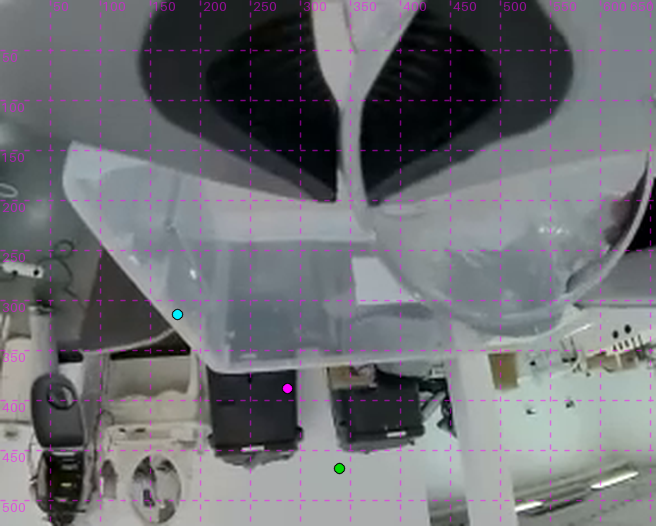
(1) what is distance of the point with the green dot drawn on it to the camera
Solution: It's roughly 232cm from the lens.
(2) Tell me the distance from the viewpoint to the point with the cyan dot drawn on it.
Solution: 33cm or so.
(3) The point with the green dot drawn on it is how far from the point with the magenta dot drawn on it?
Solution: The distance is about 93cm.
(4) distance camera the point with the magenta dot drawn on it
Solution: I'd say 205cm.
